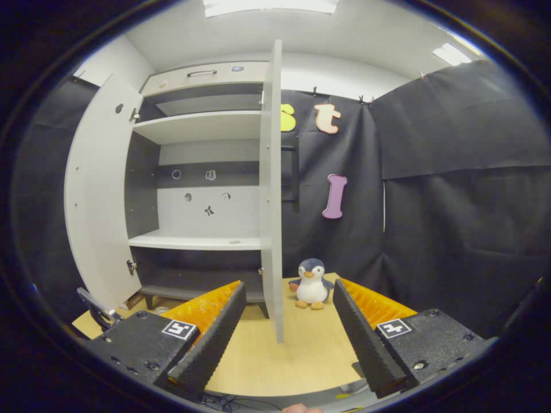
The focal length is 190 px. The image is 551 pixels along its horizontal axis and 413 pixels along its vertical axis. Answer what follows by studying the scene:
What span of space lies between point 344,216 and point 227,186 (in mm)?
734

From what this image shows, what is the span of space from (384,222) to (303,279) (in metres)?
0.751

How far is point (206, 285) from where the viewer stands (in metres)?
0.658

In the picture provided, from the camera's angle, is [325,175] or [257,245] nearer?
[257,245]

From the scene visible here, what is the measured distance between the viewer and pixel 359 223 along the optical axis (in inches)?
42.77

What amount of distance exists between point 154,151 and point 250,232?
62.4 cm

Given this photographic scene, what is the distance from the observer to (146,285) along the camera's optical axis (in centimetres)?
54.0

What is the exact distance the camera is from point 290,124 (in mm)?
1038

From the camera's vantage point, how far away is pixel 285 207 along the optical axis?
1072 millimetres

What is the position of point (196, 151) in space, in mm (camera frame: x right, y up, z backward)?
(-363, 285, -752)

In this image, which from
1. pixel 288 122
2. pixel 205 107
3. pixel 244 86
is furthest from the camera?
pixel 288 122

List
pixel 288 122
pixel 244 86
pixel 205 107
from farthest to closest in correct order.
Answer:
pixel 288 122
pixel 205 107
pixel 244 86

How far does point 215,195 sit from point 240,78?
565 millimetres

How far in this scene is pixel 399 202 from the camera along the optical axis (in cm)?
92.6

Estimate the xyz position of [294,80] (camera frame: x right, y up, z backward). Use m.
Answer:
(0.121, 1.057, -1.047)

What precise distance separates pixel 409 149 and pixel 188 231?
126.9 cm

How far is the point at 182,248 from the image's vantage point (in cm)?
51.9

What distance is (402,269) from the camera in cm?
88.6

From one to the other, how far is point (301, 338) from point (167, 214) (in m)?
0.812

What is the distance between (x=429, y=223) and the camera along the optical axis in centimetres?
71.5

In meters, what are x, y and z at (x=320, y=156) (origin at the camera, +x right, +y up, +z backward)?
(0.274, 0.348, -1.065)

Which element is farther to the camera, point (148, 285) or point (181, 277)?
point (181, 277)

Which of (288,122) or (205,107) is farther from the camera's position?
(288,122)
